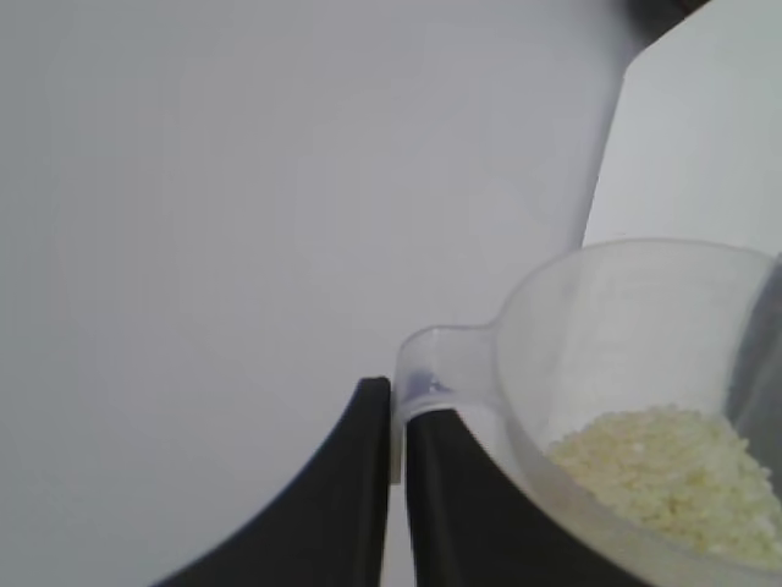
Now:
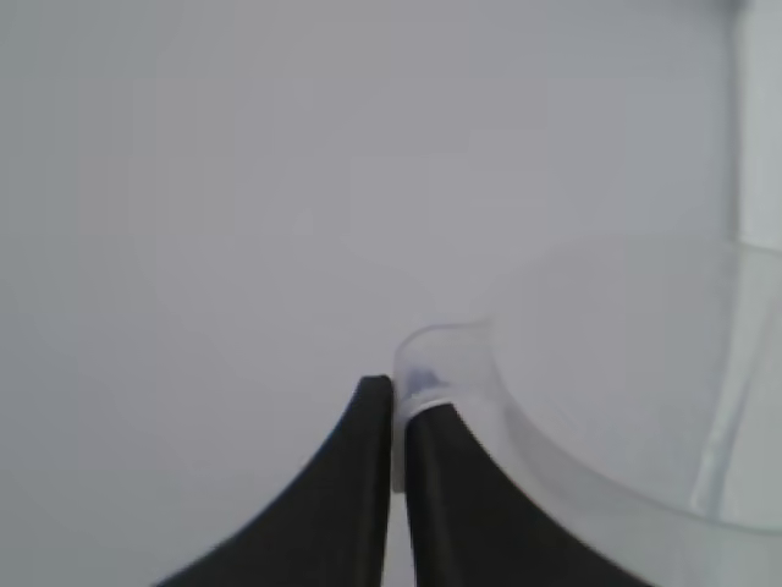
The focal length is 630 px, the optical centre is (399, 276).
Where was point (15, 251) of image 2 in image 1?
out of view
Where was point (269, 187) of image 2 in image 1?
[163, 100]
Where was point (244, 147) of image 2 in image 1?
[143, 53]
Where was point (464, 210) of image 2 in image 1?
[356, 169]
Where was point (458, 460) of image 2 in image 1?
on the gripper
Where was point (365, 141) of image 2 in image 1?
[271, 80]
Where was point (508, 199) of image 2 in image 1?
[398, 169]
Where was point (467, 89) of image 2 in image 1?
[376, 58]
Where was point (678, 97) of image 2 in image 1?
[556, 115]
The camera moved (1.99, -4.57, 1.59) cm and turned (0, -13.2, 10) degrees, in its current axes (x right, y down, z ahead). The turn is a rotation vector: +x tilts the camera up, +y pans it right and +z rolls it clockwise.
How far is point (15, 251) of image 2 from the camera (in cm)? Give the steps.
Match in image 1: out of view, so can't triangulate
Depth ≈ 51.4 cm
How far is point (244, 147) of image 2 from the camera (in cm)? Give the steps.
Match in image 1: (143, 53)
Lens distortion: small
With the camera's turn undone = (143, 53) rotated by (0, 13.2, -10) degrees = (268, 101)
Disparity in y = 101 - 147 = -46 px
Pixels from centre = 101 - 276 = -175 px
Depth = (focal length · move down - pixels from centre · move ahead) / disparity = (630 · (-4.57) - (-175) · 1.59) / (-46) = (-2879.1 - (-278.25)) / (-46) = -2600.85 / (-46) = 56.5 cm
